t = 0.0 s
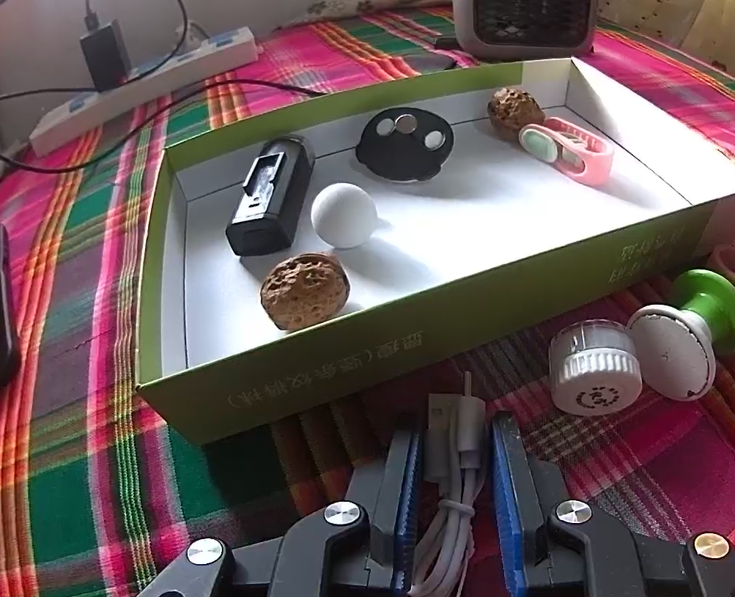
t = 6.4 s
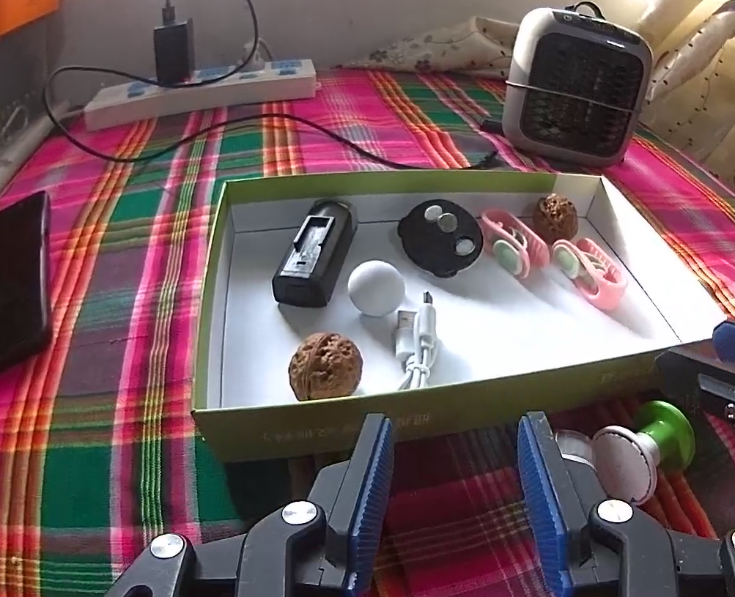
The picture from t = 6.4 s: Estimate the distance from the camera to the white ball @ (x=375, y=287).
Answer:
Approx. 0.201 meters.
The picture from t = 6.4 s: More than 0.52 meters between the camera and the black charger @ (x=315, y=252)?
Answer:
No.
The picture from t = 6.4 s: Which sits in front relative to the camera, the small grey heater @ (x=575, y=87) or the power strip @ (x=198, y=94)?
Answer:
The small grey heater.
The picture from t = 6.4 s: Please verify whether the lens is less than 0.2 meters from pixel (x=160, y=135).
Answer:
No.
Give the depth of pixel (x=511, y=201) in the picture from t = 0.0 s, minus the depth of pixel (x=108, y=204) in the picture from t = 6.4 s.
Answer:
-0.093 meters.
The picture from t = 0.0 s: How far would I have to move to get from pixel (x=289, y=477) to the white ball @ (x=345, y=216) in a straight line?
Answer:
Approx. 0.097 meters.
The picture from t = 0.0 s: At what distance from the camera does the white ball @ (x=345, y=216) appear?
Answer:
Approx. 0.172 meters.
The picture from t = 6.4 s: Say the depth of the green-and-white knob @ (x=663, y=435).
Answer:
Approx. 0.139 meters.
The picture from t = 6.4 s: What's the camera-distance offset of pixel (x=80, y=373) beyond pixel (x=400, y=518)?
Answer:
Approx. 0.039 meters.
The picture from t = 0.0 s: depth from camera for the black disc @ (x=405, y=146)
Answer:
Approx. 0.203 meters.
